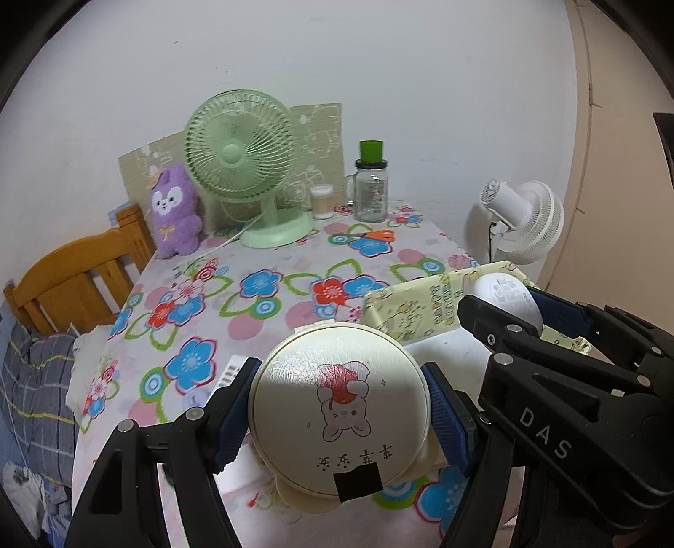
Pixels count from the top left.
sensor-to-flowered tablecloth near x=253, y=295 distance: 0.399 m.
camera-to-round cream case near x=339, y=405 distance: 0.092 m.
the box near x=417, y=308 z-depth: 0.258 m.
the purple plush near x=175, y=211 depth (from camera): 0.478 m.
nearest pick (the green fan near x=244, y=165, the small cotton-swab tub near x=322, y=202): The green fan.
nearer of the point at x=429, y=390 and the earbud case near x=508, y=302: The point at x=429, y=390.
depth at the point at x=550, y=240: 0.539 m.
